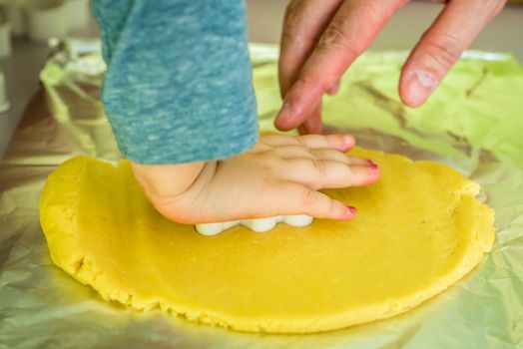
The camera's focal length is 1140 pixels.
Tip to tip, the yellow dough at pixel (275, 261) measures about 21 centimeters.
